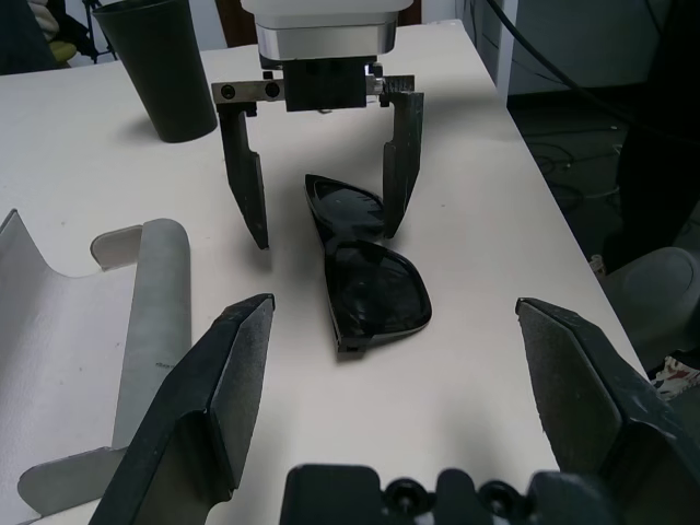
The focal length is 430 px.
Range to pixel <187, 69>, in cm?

38.6 cm

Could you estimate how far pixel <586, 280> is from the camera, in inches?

8.2 in

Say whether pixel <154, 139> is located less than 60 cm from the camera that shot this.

Yes

